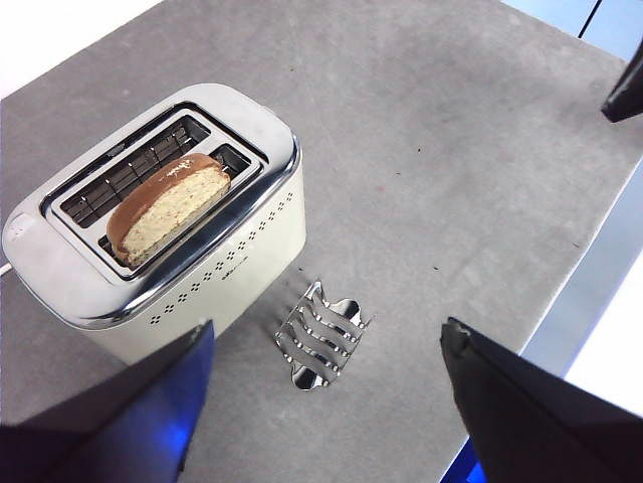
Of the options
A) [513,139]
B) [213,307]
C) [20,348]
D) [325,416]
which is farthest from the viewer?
[513,139]

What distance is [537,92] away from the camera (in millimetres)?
703

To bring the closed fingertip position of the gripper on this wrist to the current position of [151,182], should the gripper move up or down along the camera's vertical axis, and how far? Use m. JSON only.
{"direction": "up", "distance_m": 0.070}

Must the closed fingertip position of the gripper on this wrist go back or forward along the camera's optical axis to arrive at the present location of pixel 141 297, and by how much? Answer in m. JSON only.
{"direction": "forward", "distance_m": 0.215}

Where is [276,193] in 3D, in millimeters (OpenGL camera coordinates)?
(-47, 43, -406)

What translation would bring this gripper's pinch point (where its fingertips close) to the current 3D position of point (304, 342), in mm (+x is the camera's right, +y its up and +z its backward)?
(-27, -86, -378)

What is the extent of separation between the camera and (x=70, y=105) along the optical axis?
67.6 cm

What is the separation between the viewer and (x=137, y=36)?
0.754 m

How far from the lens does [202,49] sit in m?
0.744

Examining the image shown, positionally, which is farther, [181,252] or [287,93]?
[287,93]

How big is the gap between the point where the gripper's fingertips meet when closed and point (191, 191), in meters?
0.254

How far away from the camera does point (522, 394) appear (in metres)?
0.089

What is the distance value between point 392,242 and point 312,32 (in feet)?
1.370

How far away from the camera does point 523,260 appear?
56.3 centimetres

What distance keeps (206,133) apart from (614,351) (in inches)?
19.31

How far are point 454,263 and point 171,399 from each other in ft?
1.631

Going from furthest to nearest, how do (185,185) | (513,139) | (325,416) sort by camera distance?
(513,139), (325,416), (185,185)

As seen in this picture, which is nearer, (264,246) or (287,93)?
(264,246)

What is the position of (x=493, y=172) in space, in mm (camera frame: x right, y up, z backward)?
(226, 96, -629)

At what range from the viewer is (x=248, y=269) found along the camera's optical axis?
44.8cm

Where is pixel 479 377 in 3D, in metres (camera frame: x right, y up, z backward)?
(0.035, -0.032, -0.107)

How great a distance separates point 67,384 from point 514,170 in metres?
0.607

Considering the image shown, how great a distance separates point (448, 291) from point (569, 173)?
0.837ft

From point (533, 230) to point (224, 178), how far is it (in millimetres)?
404

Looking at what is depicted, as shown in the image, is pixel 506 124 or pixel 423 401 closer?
pixel 423 401

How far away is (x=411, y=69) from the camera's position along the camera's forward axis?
72.8cm

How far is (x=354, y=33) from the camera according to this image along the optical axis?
77.0 centimetres
